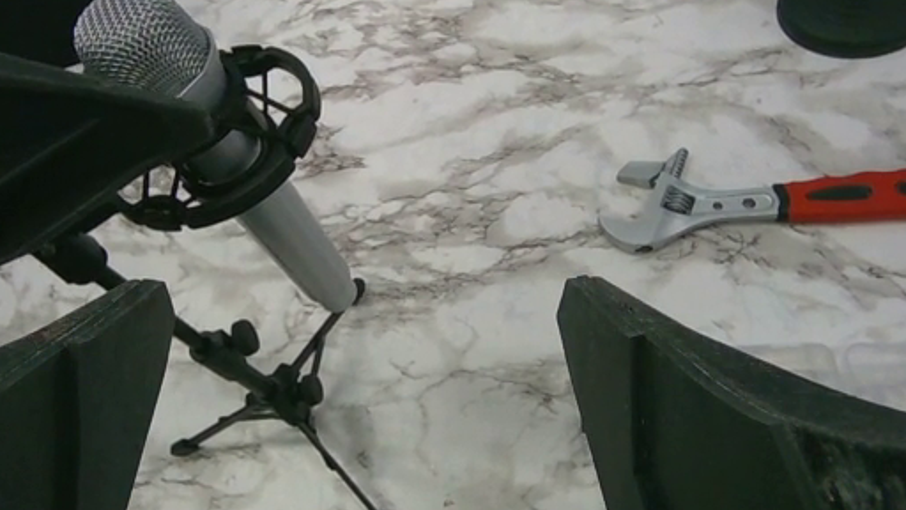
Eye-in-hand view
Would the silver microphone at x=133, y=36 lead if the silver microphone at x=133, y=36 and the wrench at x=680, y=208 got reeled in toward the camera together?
yes
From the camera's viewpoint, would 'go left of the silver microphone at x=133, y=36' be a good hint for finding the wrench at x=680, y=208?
no
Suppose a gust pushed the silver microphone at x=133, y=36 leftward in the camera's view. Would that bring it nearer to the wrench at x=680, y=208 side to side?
no
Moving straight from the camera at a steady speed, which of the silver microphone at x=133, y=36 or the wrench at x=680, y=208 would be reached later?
the wrench
